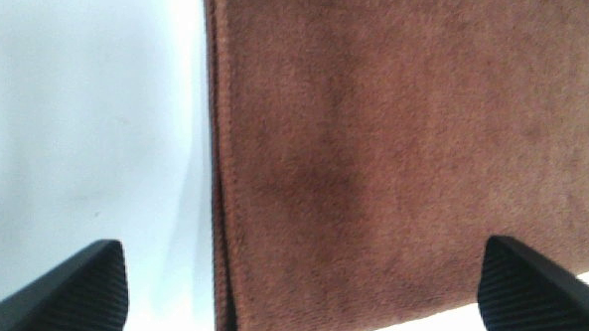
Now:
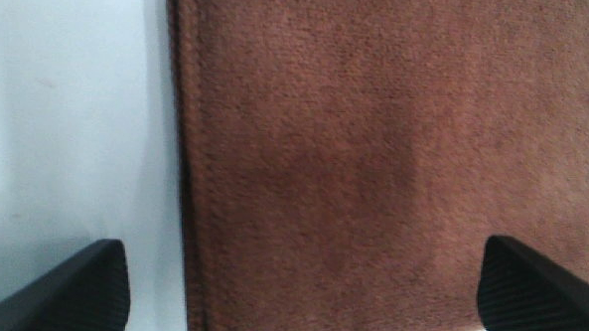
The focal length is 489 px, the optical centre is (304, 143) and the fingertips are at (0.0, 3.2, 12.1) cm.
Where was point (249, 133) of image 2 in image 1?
[264, 157]
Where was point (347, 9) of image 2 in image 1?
[338, 65]
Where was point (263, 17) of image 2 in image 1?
[276, 72]
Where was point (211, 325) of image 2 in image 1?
[235, 296]
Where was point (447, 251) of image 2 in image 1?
[412, 250]
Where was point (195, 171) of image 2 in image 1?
[225, 184]
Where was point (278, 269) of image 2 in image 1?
[283, 258]
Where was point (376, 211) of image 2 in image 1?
[358, 217]
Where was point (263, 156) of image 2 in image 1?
[274, 174]
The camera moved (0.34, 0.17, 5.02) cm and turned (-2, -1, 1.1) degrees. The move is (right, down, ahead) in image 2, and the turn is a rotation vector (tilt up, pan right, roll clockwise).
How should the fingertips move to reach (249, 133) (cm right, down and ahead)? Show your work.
In image 1: (264, 157)
Lens distortion: small
Corrected for the turn = (264, 157) rotated by (2, 1, -1.1) degrees = (273, 141)
Parallax in x = 273 − 249 = 24 px
Pixels from centre = 273 − 304 = -31 px
Depth = (focal length × move right − pixels from centre × move ahead) ÷ parallax = (489 × 0.34 − (-31) × 5.02) ÷ 24 = (166.26 − (-155.62)) ÷ 24 = 321.88 ÷ 24 = 13.4 cm
Right of the camera = (x − centre x) × depth ÷ focal length = (249 − 304) × 13.4 ÷ 489 = -1.5 cm
Down from the camera = (y − centre y) × depth ÷ focal length = (133 − 143) × 13.4 ÷ 489 = -0.3 cm
From the fingertips = (right, down, depth) − fingertips = (-1.5, -0.3, 13.4) − (0.0, 3.2, 12.1) = (-1.5, -3.5, 1.3) cm
Between the fingers? no
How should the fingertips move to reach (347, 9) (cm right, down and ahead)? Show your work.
In image 1: (338, 65)
Lens distortion: small
Corrected for the turn = (338, 65) rotated by (2, 1, -1.1) degrees = (345, 47)
Parallax in y = 47 − 9 = 38 px
Pixels from centre = 47 − 143 = -96 px
Depth = (focal length × move down − pixels from centre × move ahead) ÷ parallax = (489 × 0.17 − (-96) × 5.02) ÷ 38 = (83.13 − (-481.92)) ÷ 38 = 565.05 ÷ 38 = 14.9 cm
Right of the camera = (x − centre x) × depth ÷ focal length = (347 − 304) × 14.9 ÷ 489 = 1.3 cm
Down from the camera = (y − centre y) × depth ÷ focal length = (9 − 143) × 14.9 ÷ 489 = -4.1 cm
From the fingertips = (right, down, depth) − fingertips = (1.3, -4.1, 14.9) − (0.0, 3.2, 12.1) = (1.3, -7.3, 2.8) cm
Between the fingers? no
